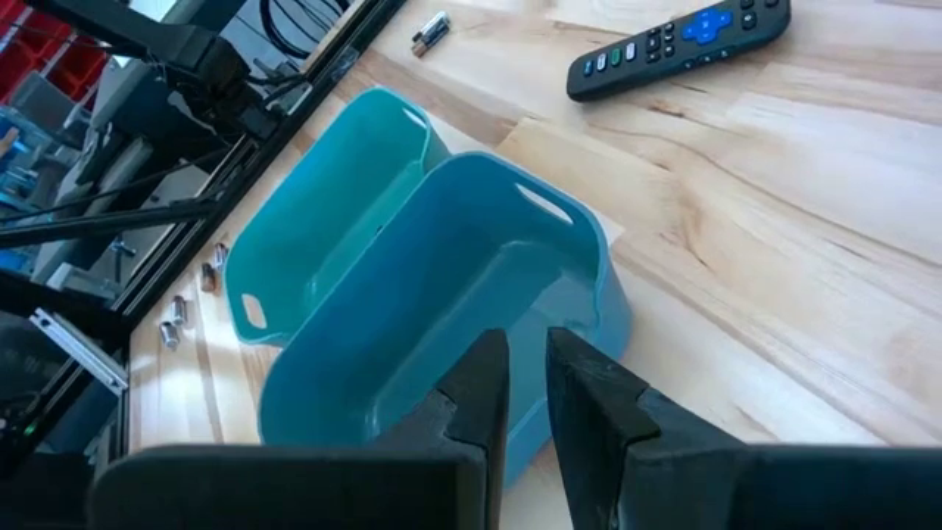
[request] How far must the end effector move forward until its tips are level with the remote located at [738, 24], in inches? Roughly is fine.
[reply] 9 inches
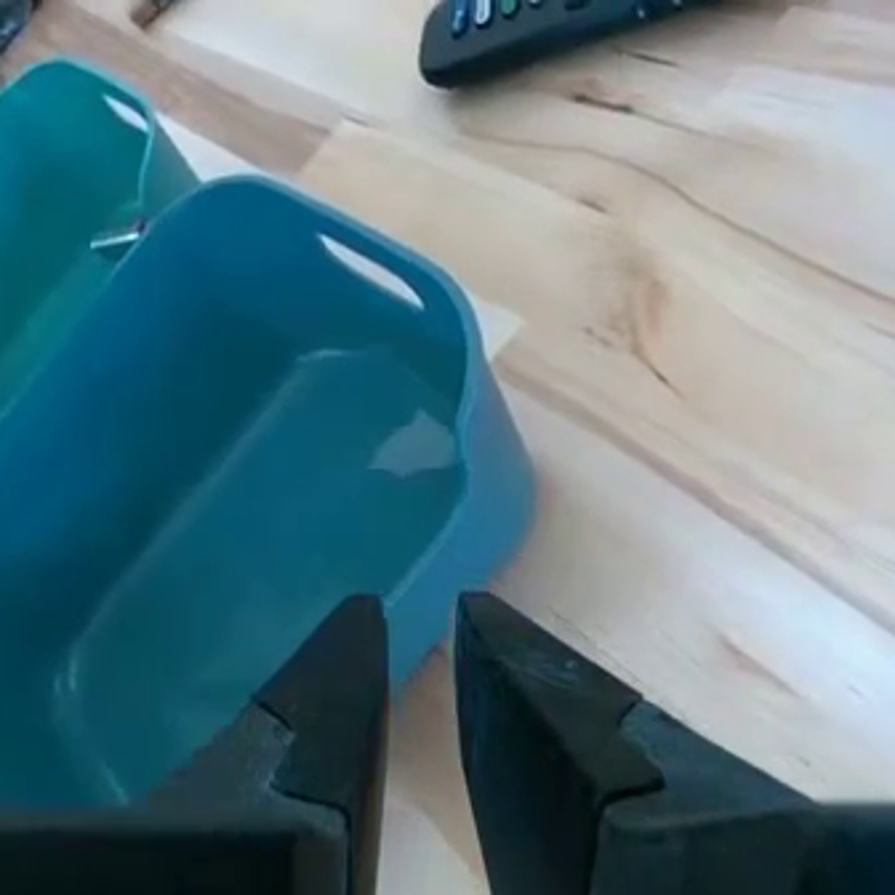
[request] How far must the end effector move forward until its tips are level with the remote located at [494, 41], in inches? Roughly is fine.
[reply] 10 inches
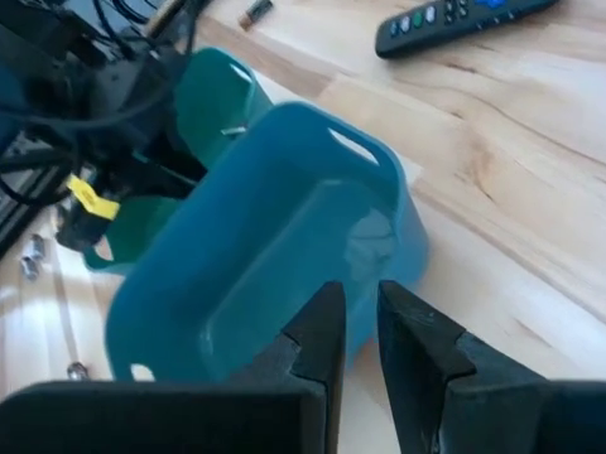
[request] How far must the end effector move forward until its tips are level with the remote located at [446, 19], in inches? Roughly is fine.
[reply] 10 inches
